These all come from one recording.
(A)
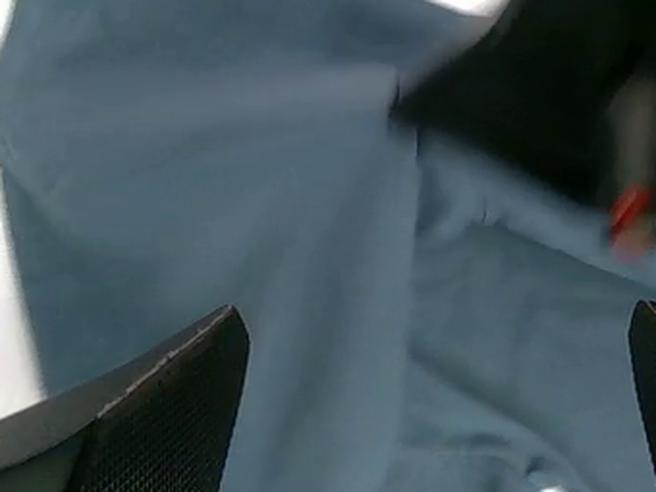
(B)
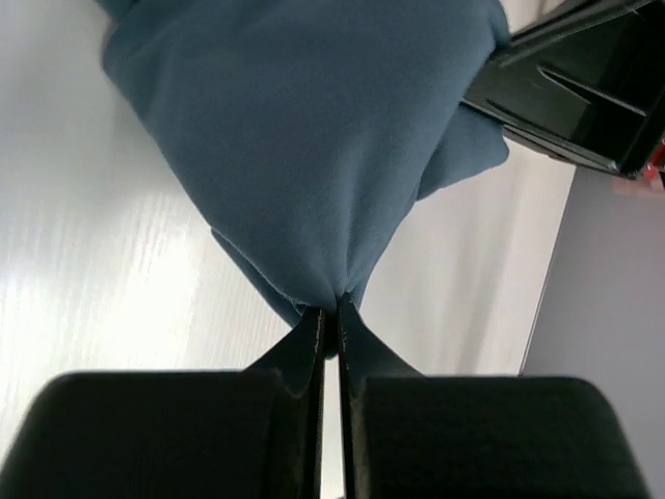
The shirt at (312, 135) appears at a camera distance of 13.0 cm.
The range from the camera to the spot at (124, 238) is 21.6 cm.
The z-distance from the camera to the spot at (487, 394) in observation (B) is 3.1 cm.
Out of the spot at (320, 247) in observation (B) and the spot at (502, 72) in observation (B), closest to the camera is the spot at (320, 247) in observation (B).
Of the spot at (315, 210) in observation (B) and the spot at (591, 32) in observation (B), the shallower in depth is the spot at (315, 210) in observation (B).
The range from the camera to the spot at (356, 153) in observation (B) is 12.9 cm.
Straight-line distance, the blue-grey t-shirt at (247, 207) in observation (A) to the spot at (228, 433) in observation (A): 22.8 cm.
